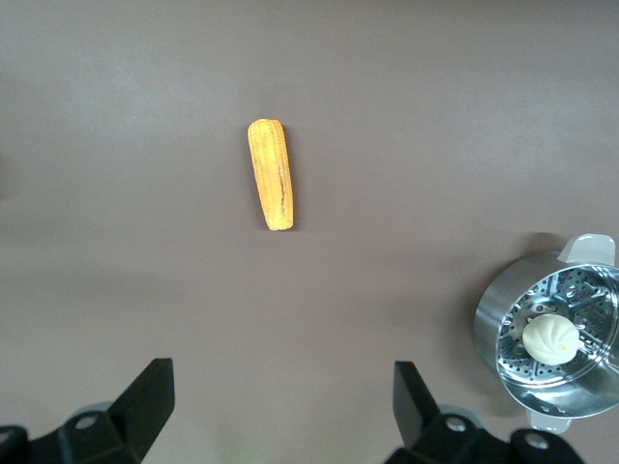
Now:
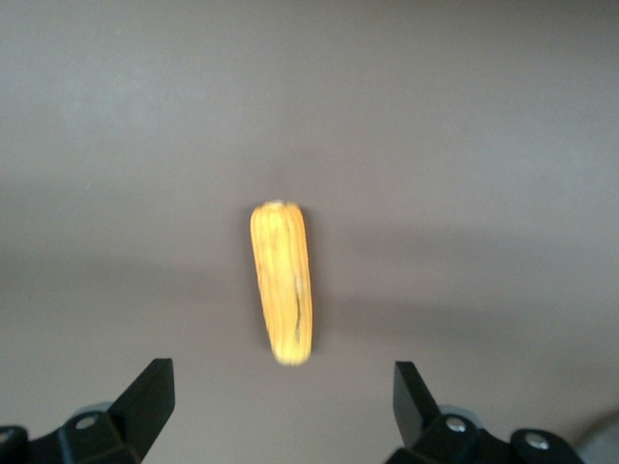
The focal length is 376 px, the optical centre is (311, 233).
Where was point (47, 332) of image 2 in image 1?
[110, 224]
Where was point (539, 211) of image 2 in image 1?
[442, 119]
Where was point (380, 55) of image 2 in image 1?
[328, 18]
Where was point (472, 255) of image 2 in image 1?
[400, 153]
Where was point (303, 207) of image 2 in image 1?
[283, 124]
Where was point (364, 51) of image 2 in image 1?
[317, 16]
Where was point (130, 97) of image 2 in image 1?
[162, 54]
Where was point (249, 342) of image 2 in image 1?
[250, 224]
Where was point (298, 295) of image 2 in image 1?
[281, 179]
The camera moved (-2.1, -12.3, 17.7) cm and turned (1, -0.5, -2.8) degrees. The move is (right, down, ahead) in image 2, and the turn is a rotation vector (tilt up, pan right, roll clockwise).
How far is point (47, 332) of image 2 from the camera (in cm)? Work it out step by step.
In image 1: (110, 224)
Lens distortion: small
Without the rotation = (110, 224) rotated by (-1, 0.5, 2.8) degrees = (115, 221)
Parallax in y = 221 - 332 = -111 px
Pixels from centre = 221 - 233 = -12 px
Depth = (focal length × move down - pixels from centre × move ahead) / parallax = (376 × (-12.3) - (-12) × 17.7) / (-111) = (-4624.8 - (-212.4)) / (-111) = -4412.4 / (-111) = 39.8 cm
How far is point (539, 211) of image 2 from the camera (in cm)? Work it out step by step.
In image 1: (442, 119)
Lens distortion: small
Without the rotation = (442, 119) rotated by (-1, 0.5, 2.8) degrees = (450, 132)
Parallax in x = 450 - 539 = -89 px
Pixels from centre = 450 - 311 = 139 px
Depth = (focal length × move right - pixels from centre × move ahead) / parallax = (376 × (-2.1) - 139 × 17.7) / (-89) = (-789.6 - 2460.3) / (-89) = -3249.9 / (-89) = 36.5 cm
